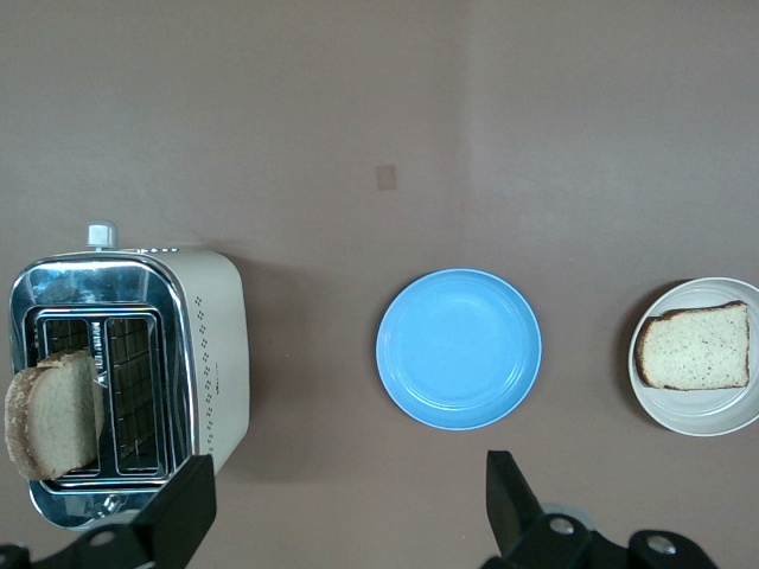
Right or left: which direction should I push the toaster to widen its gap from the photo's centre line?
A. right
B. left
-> B.
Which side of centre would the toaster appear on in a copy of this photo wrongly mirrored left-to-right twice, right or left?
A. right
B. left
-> B.
